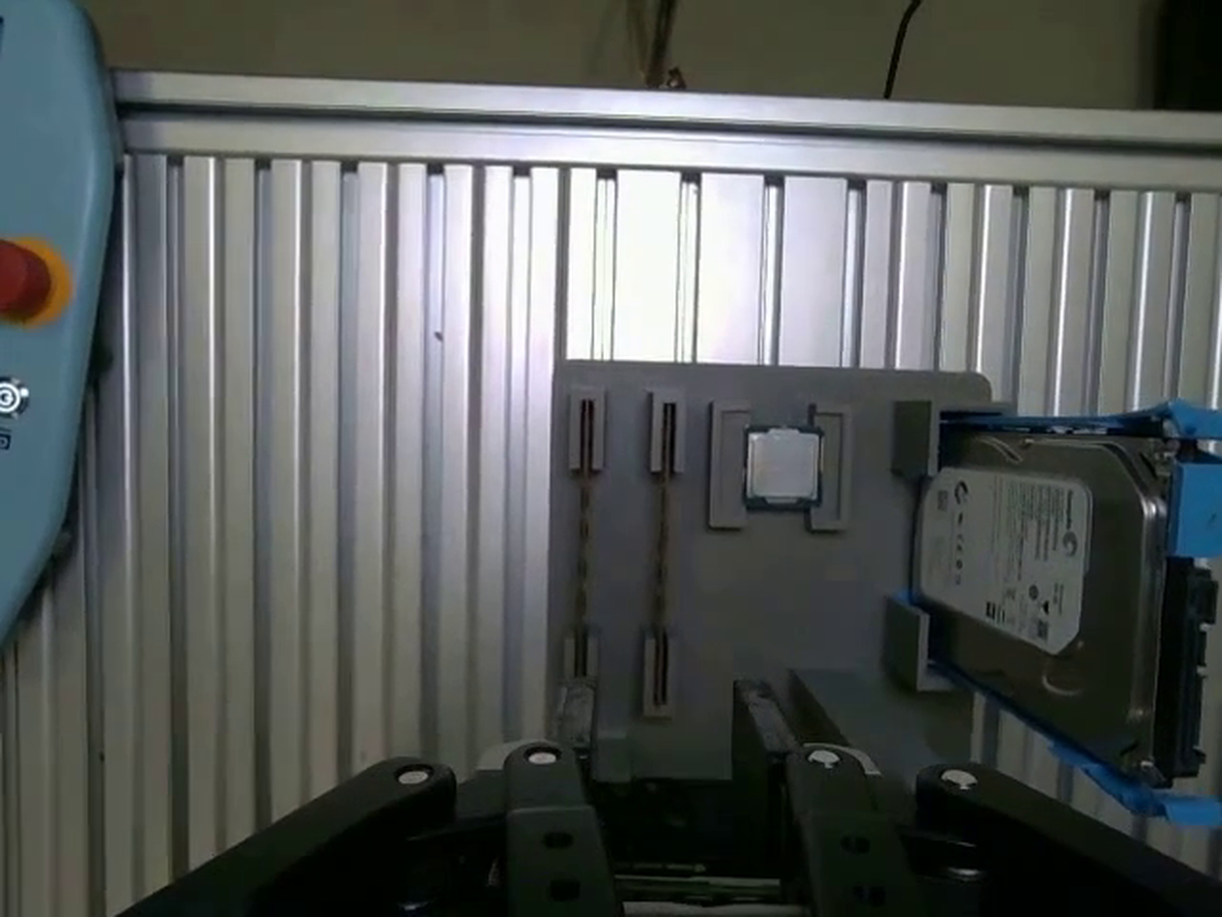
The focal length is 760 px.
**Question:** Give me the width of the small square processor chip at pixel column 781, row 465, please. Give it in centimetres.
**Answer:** 3.4

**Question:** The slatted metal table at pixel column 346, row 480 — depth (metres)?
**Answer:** 0.356

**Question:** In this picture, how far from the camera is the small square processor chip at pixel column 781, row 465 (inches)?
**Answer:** 13.4

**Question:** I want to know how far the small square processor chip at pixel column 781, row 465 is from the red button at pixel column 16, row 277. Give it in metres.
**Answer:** 0.326

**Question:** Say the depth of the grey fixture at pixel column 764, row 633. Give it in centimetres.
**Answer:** 35.7

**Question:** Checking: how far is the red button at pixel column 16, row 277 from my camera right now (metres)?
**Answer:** 0.298

